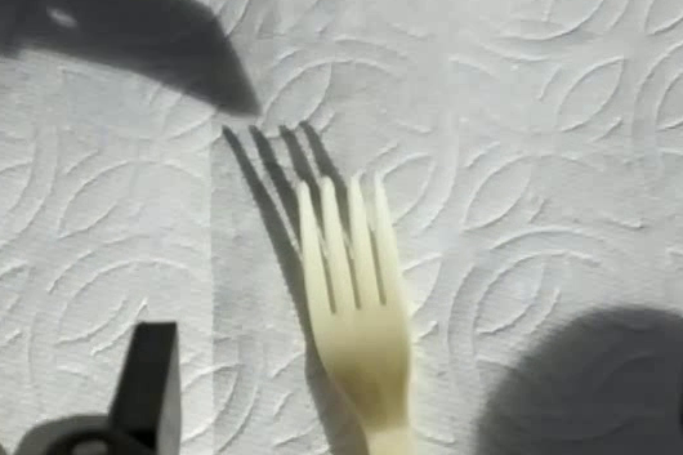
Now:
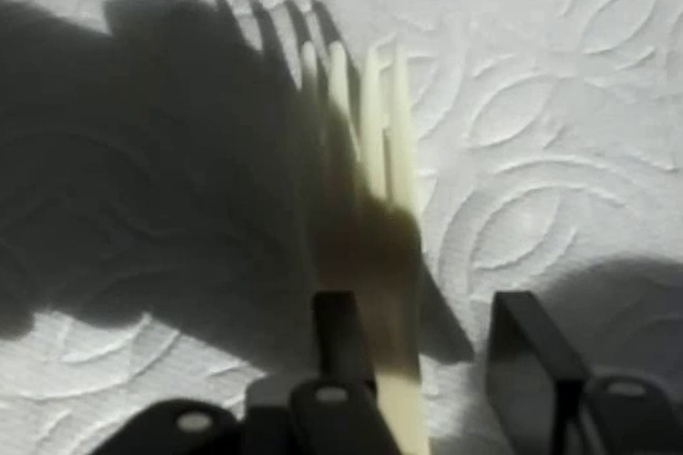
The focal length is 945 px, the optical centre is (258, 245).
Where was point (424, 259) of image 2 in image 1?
[436, 332]
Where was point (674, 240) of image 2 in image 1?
[643, 290]
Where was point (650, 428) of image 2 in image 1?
on the gripper
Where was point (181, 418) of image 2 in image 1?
on the gripper
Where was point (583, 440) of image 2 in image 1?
on the gripper
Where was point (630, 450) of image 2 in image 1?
on the gripper
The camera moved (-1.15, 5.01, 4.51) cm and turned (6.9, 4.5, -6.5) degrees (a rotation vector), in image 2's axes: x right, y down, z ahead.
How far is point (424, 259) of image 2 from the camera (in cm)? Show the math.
Same point in image 1: (436, 332)
Lens distortion: small
Corrected for the turn = (436, 332) rotated by (-6.9, -4.5, 6.5) degrees = (345, 463)
Shift in y = 463 - 259 = 204 px
Pixels from centre = 463 - 245 = 218 px
Depth = (focal length · move down - pixels from centre · move ahead) / shift = (945 · 5.01 - 218 · 4.51) / 204 = (4734.45 - 983.18) / 204 = 3751.27 / 204 = 18.4 cm
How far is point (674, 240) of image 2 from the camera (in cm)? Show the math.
Same point in image 1: (643, 290)
Lens distortion: small
Corrected for the turn = (643, 290) rotated by (-6.9, -4.5, 6.5) degrees = (550, 441)
Shift in y = 441 - 240 = 201 px
Pixels from centre = 441 - 245 = 196 px
Depth = (focal length · move down - pixels from centre · move ahead) / shift = (945 · 5.01 - 196 · 4.51) / 201 = (4734.45 - 883.96) / 201 = 3850.49 / 201 = 19.2 cm
